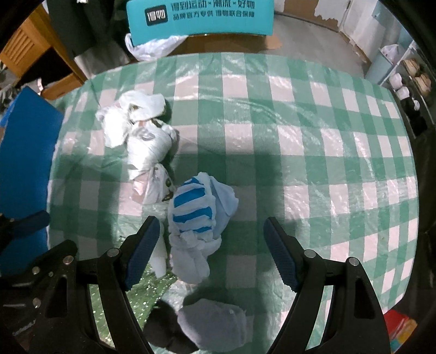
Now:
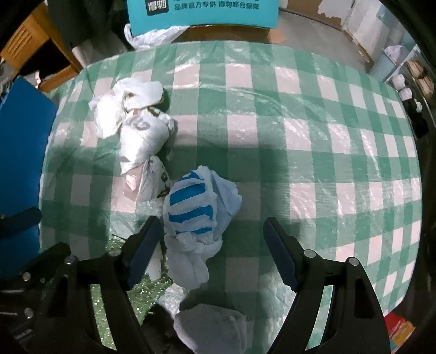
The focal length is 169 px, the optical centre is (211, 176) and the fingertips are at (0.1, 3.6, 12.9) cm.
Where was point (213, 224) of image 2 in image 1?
[212, 223]
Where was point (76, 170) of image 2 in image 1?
[84, 176]
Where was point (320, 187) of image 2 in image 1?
[313, 189]
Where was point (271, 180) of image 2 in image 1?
[266, 184]
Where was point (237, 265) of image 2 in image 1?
[237, 261]
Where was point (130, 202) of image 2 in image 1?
[137, 206]
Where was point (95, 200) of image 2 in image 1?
[103, 204]
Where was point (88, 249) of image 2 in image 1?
[97, 249]
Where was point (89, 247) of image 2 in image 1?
[97, 247]
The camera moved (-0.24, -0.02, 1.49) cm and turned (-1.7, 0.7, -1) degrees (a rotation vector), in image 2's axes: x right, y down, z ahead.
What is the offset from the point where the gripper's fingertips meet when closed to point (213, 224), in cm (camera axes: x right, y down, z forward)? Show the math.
In image 1: (212, 223)
Lens distortion: small
Corrected for the turn = (212, 223) rotated by (1.7, -0.7, 1) degrees = (209, 218)
Shift in y = 218 − 224 = -6 px, too small to triangulate
Depth ≈ 10.7 cm
Right of the camera = (x − centre x) × depth / focal length = (213 − 211) × 10.7 / 169 = 0.1 cm
Down from the camera = (y − centre y) × depth / focal length = (224 − 176) × 10.7 / 169 = 3.0 cm
Offset = (right, down, depth) − fingertips = (0.1, 3.0, 10.7) − (0.1, 3.6, 12.9) = (0.0, -0.6, -2.2) cm
Between the fingers? maybe
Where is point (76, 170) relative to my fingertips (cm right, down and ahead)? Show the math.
In image 1: (84, 176)
Lens distortion: too large to triangulate
Depth ≈ 14.9 cm
Right of the camera ≈ -15.6 cm
Down from the camera ≈ -0.7 cm
Offset = (right, down, depth) − fingertips = (-15.6, -0.7, 14.9) − (0.1, 3.6, 12.9) = (-15.7, -4.3, 2.0) cm
Between the fingers? no
